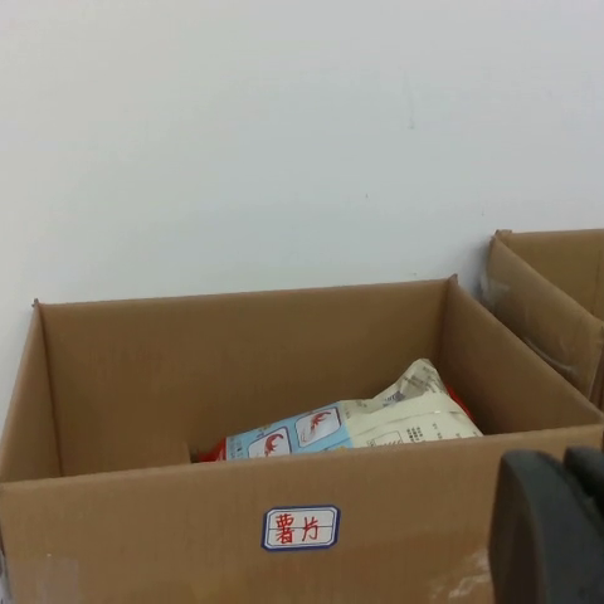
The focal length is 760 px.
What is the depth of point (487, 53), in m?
0.52
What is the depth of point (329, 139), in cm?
52.7
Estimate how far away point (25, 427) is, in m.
0.42
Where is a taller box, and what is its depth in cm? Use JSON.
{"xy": [106, 516], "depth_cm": 35.0}
